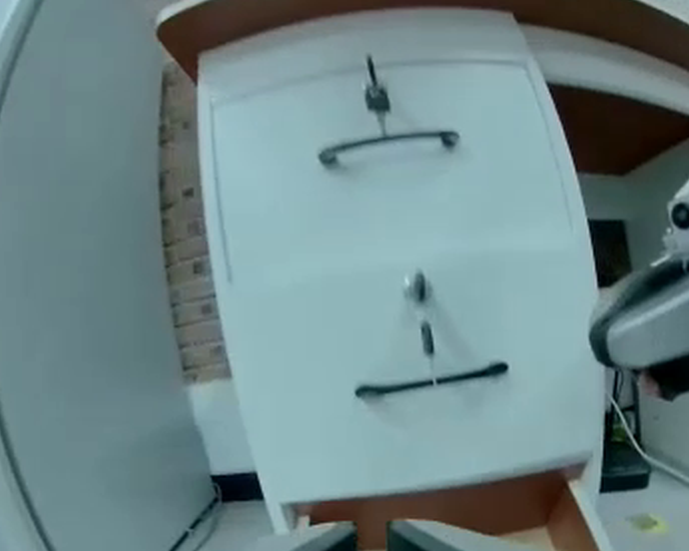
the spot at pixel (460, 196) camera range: 24.4 cm
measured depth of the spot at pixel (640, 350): 10.1 cm
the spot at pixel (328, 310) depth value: 23.6 cm
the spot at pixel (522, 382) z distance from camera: 20.7 cm
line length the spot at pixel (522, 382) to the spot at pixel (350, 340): 14.4 cm
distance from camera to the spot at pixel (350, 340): 23.0 cm
